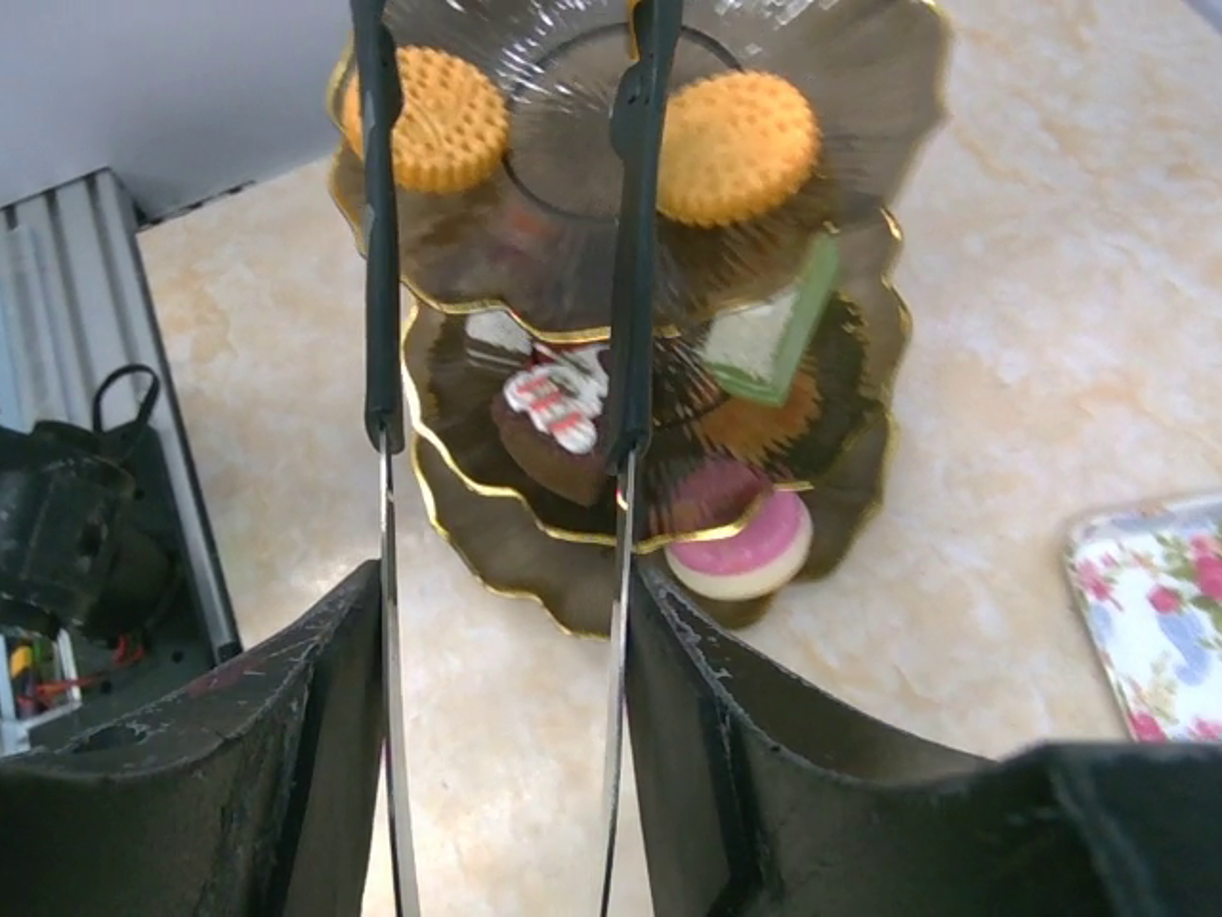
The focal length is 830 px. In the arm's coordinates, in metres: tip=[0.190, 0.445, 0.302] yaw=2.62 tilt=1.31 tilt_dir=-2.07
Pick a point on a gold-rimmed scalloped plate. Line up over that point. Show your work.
Gold-rimmed scalloped plate: at (505, 243)
Spot straight below the gripper: (566, 752)
Offset right in the image ≈ -0.006 m
Offset up in the image ≈ 0.106 m
Image right, in the arm's axes = (cos(yaw), sin(yaw)) = (cos(2.62), sin(2.62)) = (-0.867, 0.498)
Image up, in the arm's axes = (-sin(yaw), cos(yaw)) = (-0.498, -0.867)
Move = offset right × image right + offset up × image up = -0.006 × (-0.867, 0.498) + 0.106 × (-0.498, -0.867) = (-0.048, -0.095) m
Target = tip + move = (0.190, 0.445) + (-0.048, -0.095) = (0.142, 0.350) m
Distance to move = √((-0.048)² + (-0.095)²) = 0.106 m
Lined up before the move (within 0.02 m)? 0.106 ≥ 0.02, so no
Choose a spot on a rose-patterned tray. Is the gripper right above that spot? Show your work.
Rose-patterned tray: at (1207, 572)
Spot straight below the gripper: (566, 752)
Offset right in the image ≈ 0.317 m
Offset up in the image ≈ 0.077 m
Image right, in the arm's axes = (cos(yaw), sin(yaw)) = (cos(2.62), sin(2.62)) = (-0.867, 0.498)
Image up, in the arm's axes = (-sin(yaw), cos(yaw)) = (-0.498, -0.867)
Move = offset right × image right + offset up × image up = 0.317 × (-0.867, 0.498) + 0.077 × (-0.498, -0.867) = (-0.313, 0.091) m
Target = tip + move = (0.190, 0.445) + (-0.313, 0.091) = (-0.123, 0.536) m
Distance to move = √((-0.313)² + 0.091²) = 0.326 m
Lined up (within 0.02 m)? 0.326 ≥ 0.02, so no
